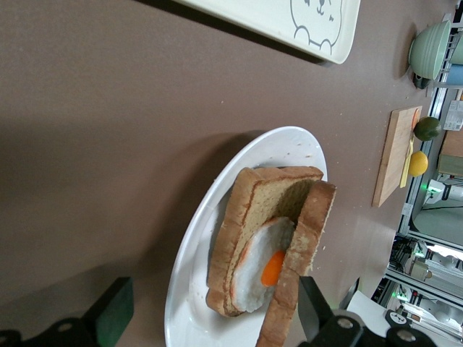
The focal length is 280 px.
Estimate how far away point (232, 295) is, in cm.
22.1
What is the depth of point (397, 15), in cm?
49.6
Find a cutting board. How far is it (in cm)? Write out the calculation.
Pixel: (399, 135)
Endpoints: (378, 206), (407, 108)
Span in pixels = sqrt((407 - 378)**2 + (206 - 108)**2) = 102 px
Actual span ~ 25.9 cm
Depth = focal length * actual span / span in pixels = 280 * 25.9 / 102 = 71.1 cm
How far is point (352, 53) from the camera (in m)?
0.376
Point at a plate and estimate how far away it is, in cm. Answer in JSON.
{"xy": [192, 324], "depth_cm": 21.0}
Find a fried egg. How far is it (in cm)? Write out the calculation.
Pixel: (255, 280)
Endpoints: (244, 310), (275, 217)
Span in pixels = sqrt((275 - 244)**2 + (310 - 217)**2) = 98 px
Actual span ~ 8.4 cm
Depth = focal length * actual span / span in pixels = 280 * 8.4 / 98 = 24.0 cm
